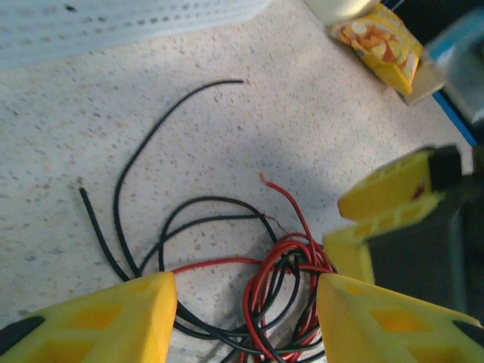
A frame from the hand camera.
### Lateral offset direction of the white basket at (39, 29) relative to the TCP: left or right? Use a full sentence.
Aligning the TCP with the white basket at (39, 29) requires a shift to the left.

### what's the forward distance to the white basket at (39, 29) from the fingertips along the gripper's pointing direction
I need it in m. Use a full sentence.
The remaining forward travel before the fingers are even with the white basket at (39, 29) is 0.106 metres.

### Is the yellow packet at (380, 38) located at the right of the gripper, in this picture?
yes

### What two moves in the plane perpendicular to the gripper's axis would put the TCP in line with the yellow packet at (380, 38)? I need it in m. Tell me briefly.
You'd move 0.171 metres to the right and 0.066 metres up.

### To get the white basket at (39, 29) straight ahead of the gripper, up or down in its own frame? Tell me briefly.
Move up.

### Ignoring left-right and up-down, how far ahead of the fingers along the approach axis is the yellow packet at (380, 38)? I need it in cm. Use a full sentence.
The forward offset of the yellow packet at (380, 38) from the gripper's fingertips along the gripper's pointing direction is 35.5 centimetres.

